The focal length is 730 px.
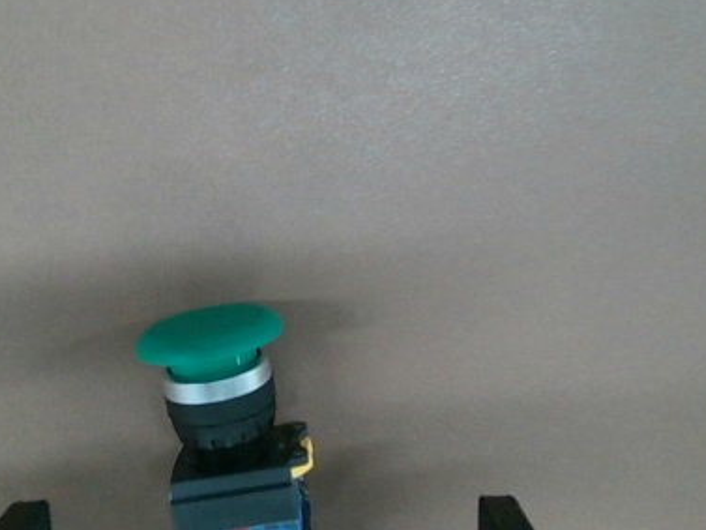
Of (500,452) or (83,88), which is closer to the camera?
(83,88)

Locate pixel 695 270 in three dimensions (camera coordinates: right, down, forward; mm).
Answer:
(101, 2, 219)

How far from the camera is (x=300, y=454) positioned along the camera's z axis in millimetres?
203

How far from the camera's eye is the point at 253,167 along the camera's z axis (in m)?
0.204

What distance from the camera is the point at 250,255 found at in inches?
8.16

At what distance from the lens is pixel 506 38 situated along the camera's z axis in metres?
0.205

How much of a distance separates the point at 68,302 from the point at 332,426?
85 mm

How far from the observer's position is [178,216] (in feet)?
0.669

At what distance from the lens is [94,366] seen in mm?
208

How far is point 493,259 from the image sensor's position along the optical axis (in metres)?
0.213

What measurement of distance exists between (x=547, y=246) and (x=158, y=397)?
0.122m

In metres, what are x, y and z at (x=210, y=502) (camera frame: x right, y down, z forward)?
(-0.037, 0.062, 0.189)

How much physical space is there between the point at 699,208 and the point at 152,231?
0.522 feet

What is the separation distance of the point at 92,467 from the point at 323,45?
0.140m

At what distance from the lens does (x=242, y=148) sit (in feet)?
0.666

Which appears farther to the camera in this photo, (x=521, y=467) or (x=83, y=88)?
(x=521, y=467)

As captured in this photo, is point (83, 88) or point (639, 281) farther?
point (639, 281)

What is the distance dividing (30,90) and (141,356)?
8.0 cm

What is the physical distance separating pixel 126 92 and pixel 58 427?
9.9 cm

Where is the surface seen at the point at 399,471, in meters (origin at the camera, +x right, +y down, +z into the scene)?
(0.014, 0.062, 0.219)

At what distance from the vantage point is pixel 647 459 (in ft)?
0.740
